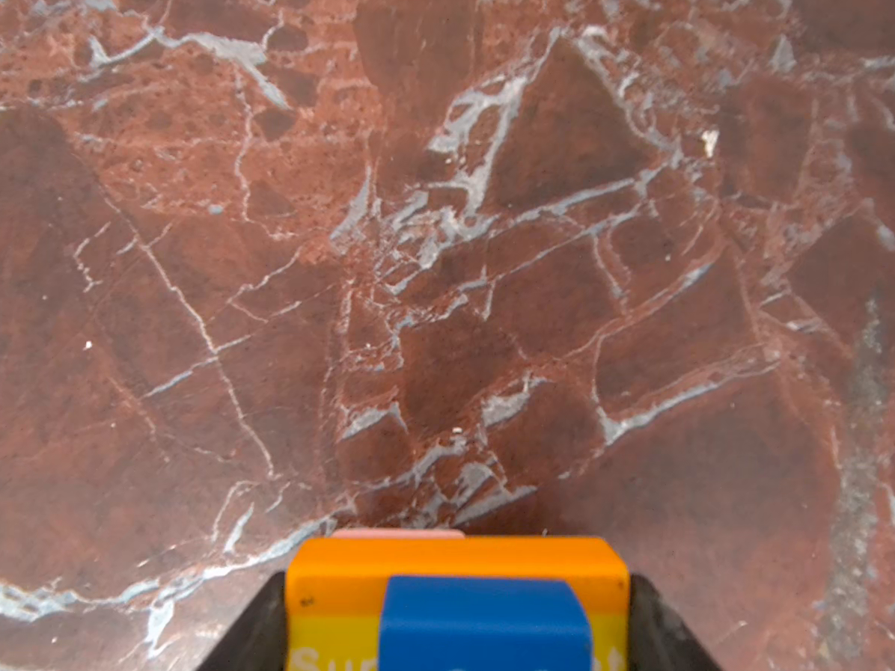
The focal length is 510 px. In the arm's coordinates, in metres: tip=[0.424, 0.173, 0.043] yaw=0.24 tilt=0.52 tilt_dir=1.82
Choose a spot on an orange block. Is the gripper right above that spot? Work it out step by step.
Orange block: at (456, 560)
Spot straight below the gripper: (445, 597)
Error right in the image ≈ 0.002 m
Error up in the image ≈ 0.009 m
Image right, in the arm's axes = (cos(yaw), sin(yaw)) = (cos(0.24), sin(0.24)) = (0.971, 0.238)
Image up, in the arm's axes = (-sin(yaw), cos(yaw)) = (-0.238, 0.971)
Move = error right × image right + error up × image up = 0.002 × (0.971, 0.238) + 0.009 × (-0.238, 0.971) = (0.000, 0.009) m
Goal = tip + move = (0.424, 0.173) + (0.000, 0.009) = (0.424, 0.182) m
Distance to move = √(0.000² + 0.009²) = 0.009 m
Lined up (within 0.02 m)? 0.009 < 0.02, so yes
